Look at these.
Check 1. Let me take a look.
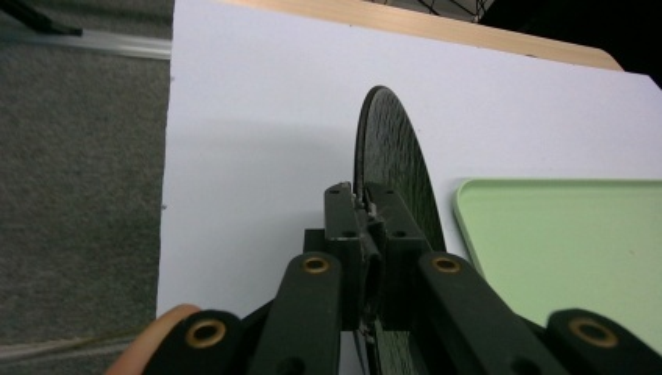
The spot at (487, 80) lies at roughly 44.9 centimetres from the camera.
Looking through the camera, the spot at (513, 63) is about 49.5 centimetres away.
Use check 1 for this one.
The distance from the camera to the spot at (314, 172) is 29.3 centimetres.
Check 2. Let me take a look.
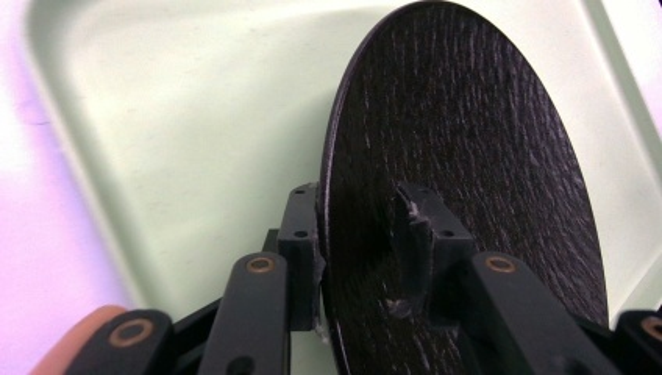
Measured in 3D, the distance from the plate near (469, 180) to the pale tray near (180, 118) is 13.0 centimetres.
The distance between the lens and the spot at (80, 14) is 11.5 centimetres.
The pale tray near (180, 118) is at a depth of 12.5 centimetres.
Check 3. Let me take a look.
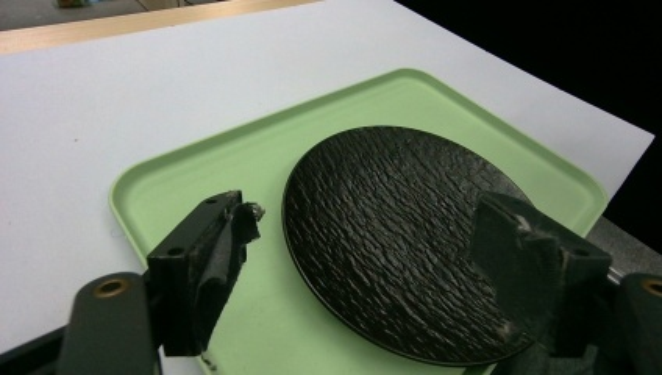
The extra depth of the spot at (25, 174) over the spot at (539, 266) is 18.2 centimetres.
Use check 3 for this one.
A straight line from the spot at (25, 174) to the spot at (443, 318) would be 31.8 centimetres long.
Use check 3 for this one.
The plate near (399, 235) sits 25.7 centimetres from the camera.
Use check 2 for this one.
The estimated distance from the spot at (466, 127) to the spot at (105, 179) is 15.4 centimetres.
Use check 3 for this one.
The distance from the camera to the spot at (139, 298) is 6.0 centimetres.
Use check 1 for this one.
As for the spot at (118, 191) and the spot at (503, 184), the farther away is the spot at (118, 191).
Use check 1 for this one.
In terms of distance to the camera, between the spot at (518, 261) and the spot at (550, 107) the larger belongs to the spot at (550, 107).
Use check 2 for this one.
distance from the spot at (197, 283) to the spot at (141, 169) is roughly 4.4 centimetres
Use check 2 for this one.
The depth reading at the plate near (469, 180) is 16.3 centimetres.
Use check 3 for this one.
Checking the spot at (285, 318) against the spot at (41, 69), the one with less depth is the spot at (285, 318).
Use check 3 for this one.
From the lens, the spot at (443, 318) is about 21.2 centimetres away.
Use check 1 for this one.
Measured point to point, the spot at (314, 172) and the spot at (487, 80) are 30.2 centimetres apart.
